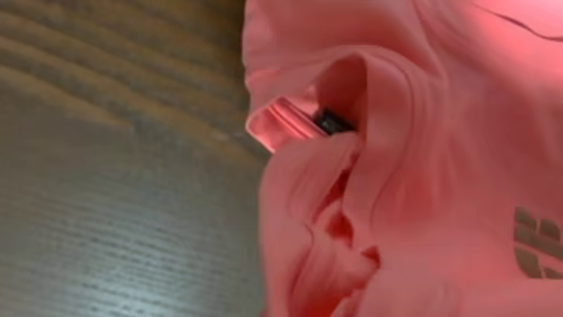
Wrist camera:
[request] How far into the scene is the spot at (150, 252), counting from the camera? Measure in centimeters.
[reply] 23.2 cm
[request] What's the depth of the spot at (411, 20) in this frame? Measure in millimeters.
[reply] 212 mm
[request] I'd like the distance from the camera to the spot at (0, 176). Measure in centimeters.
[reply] 22.3 cm
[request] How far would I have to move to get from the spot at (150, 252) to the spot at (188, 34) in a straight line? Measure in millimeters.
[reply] 97 mm
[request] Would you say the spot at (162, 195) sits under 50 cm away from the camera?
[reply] Yes
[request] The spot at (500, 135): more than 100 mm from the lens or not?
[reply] Yes
